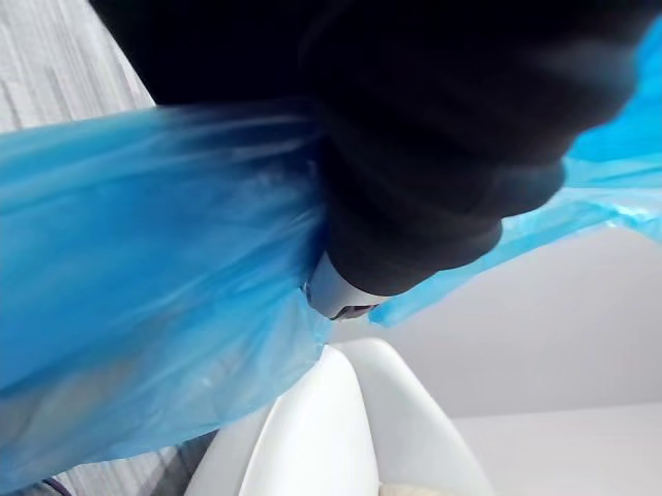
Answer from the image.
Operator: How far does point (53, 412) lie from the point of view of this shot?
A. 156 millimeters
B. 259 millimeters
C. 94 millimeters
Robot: A
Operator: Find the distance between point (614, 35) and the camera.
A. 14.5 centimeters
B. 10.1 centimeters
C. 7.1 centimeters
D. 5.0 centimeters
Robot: C
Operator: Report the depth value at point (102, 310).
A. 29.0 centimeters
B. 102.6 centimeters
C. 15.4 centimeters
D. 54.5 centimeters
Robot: C
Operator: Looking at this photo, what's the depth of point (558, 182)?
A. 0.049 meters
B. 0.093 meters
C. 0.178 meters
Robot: B
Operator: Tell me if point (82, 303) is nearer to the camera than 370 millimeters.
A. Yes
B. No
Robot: A
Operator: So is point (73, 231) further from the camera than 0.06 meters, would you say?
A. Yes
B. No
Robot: A
